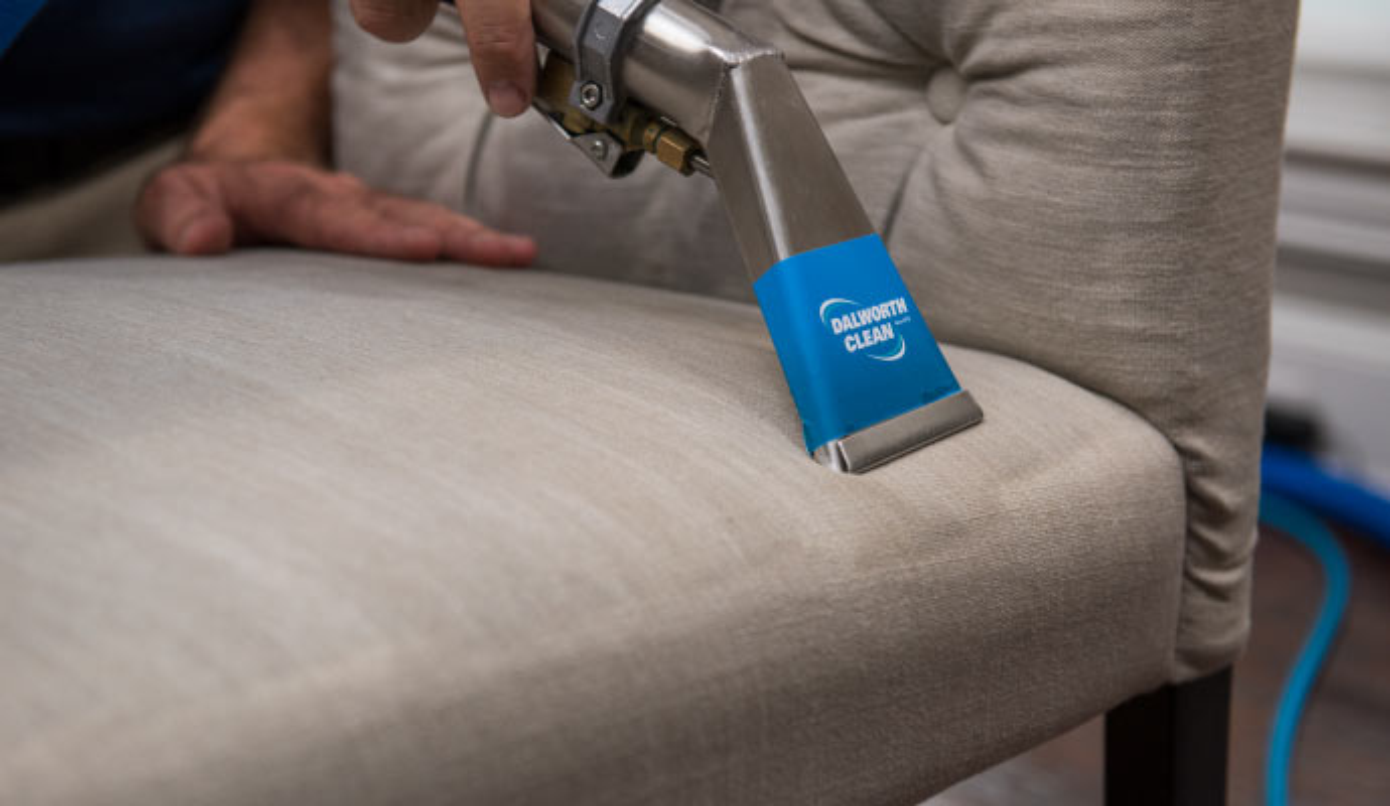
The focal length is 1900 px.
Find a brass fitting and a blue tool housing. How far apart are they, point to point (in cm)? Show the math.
Brass fitting: at (625, 127), depth ≈ 92.7 cm
Blue tool housing: at (851, 339), depth ≈ 85.3 cm
Gap across the image ≈ 14.8 cm
Depth gap = 92.7 − 85.3 = 7.4 cm
Total distance = √(gap across the image² + depth gap²) = √(14.8² + 7.4²) = 16.5 cm
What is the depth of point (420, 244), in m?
1.178
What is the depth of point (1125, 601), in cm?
89.9
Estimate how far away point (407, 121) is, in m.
1.321
